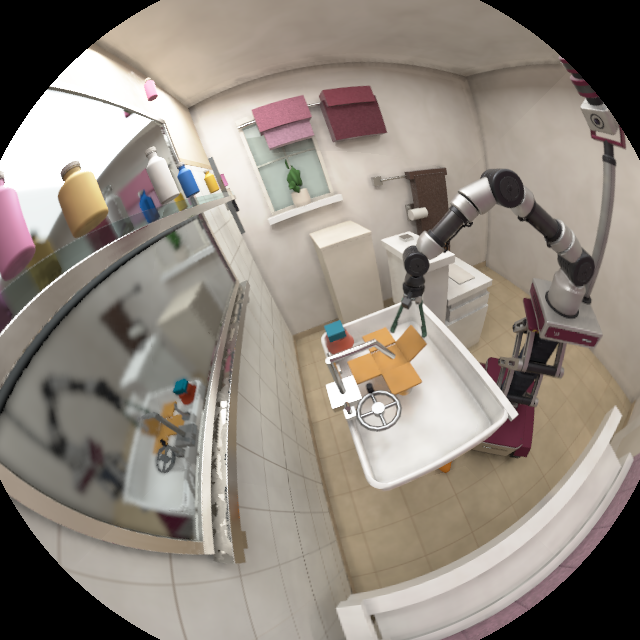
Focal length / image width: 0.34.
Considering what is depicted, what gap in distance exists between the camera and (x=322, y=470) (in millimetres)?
1209

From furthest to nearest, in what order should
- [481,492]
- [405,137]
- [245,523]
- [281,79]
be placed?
[405,137] > [281,79] > [481,492] > [245,523]

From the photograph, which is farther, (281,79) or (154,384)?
(281,79)

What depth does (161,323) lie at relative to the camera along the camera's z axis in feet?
1.40

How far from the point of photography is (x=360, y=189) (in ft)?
5.03

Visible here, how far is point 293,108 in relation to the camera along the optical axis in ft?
3.10

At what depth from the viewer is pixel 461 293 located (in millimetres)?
1188

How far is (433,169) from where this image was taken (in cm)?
138.6

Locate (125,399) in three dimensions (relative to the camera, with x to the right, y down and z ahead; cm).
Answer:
(-33.9, 13.9, 24.9)

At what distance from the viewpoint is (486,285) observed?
3.915 ft

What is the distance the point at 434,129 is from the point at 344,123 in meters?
0.95

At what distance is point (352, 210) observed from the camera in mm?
1634

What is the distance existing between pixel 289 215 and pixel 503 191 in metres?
1.44

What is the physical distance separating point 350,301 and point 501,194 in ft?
4.42

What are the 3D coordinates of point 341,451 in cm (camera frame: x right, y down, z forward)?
(14.8, 90.5, 129.0)

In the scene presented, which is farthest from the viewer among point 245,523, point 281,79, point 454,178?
point 454,178

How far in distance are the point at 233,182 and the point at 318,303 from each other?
1.35m

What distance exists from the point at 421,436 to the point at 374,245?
5.475 ft

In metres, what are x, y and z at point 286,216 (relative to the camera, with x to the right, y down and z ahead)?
(-0.254, -0.785, 1.493)

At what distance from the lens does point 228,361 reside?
2.147ft

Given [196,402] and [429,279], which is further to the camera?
[429,279]

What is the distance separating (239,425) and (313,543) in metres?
0.66

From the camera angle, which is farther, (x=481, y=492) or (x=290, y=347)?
(x=290, y=347)
